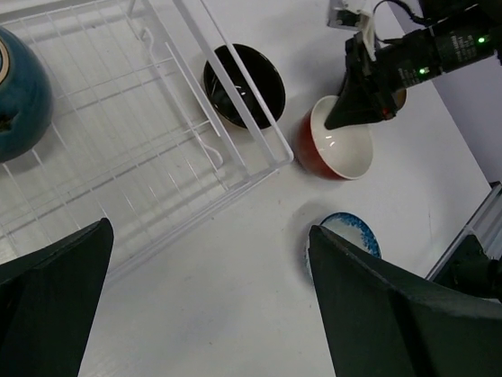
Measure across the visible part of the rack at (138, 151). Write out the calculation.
Real size: about 31.6 cm
Edge pixels: (49, 4), (130, 269)
Size in pixels = sqrt((130 - 49)^2 + (269 - 4)^2) = 277 px
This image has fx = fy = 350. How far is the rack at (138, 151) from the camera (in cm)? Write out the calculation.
Distance = focal length * real size / size in pixels = 350 * 31.6 / 277 = 39.9 cm
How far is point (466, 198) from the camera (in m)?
0.693
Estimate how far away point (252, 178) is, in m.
0.468
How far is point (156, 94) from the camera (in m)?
0.437
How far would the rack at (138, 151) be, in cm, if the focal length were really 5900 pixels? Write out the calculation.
Distance = focal length * real size / size in pixels = 5900 * 31.6 / 277 = 673.1 cm
